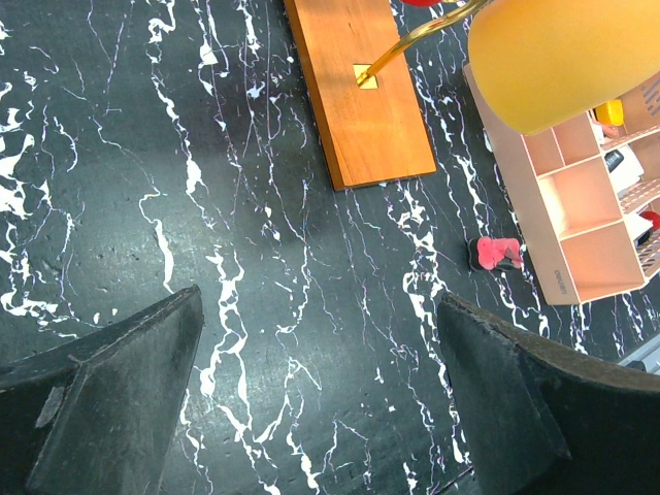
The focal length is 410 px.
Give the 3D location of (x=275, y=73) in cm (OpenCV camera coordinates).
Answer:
(-4.3, -16.4, 37.4)

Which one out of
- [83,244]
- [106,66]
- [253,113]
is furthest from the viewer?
[253,113]

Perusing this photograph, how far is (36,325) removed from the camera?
0.855ft

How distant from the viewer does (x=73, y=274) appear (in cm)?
27.5

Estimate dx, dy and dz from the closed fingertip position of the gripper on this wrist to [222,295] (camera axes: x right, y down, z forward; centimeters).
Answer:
(-7.8, 1.7, 17.2)

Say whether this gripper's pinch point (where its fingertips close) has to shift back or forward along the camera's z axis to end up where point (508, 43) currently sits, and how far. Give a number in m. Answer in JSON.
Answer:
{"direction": "forward", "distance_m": 0.058}

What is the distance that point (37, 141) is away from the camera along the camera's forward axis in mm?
276

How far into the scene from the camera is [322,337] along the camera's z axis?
1.174ft

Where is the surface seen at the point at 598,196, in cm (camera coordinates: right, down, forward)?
(33.1, -6.5, 47.9)

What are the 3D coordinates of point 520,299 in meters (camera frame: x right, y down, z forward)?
(0.243, 0.060, 0.494)

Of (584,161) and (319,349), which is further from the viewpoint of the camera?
(584,161)

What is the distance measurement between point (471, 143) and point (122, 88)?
383mm

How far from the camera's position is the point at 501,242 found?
1.498 ft

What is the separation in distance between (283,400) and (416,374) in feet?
0.47

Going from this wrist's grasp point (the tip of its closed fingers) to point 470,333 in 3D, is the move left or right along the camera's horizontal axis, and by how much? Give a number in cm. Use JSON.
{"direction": "right", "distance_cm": 4.4}

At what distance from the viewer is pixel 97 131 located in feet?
0.97

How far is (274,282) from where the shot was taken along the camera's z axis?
1.131 feet

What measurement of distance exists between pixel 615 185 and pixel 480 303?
0.28m

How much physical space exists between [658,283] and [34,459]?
33.93 inches

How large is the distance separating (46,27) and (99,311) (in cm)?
20.9

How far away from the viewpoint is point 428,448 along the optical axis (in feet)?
1.30

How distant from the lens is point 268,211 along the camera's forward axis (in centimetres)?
35.1

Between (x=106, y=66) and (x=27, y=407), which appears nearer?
(x=27, y=407)

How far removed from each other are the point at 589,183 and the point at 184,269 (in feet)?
1.55

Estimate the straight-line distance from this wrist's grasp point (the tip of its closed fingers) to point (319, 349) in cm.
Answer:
21.7

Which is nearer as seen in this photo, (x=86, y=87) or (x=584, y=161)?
(x=86, y=87)

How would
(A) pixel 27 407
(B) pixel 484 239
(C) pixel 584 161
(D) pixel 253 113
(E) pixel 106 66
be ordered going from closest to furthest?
(A) pixel 27 407 < (E) pixel 106 66 < (D) pixel 253 113 < (B) pixel 484 239 < (C) pixel 584 161
